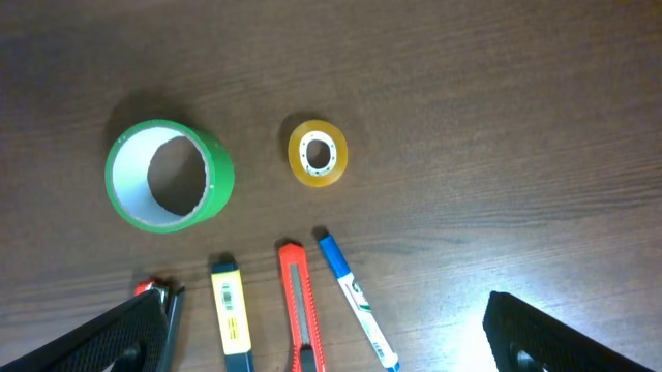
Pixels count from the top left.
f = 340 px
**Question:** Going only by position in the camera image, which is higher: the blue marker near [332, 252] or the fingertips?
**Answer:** The blue marker near [332, 252]

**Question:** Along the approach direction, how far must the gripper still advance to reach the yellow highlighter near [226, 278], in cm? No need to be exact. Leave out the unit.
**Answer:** 17

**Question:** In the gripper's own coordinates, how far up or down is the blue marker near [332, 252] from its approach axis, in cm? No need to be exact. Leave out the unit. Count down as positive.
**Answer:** 11

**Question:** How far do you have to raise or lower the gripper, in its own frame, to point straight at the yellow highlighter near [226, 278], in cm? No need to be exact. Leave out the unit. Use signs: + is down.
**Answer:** 13

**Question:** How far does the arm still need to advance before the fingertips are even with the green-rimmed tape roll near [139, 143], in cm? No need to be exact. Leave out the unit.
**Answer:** 19

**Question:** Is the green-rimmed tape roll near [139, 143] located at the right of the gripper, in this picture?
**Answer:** Nope

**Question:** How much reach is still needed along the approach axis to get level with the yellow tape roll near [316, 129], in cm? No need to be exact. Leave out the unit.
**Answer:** 21

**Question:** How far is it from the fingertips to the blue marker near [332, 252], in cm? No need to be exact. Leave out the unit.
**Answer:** 21

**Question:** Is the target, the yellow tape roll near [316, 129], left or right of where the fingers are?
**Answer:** left

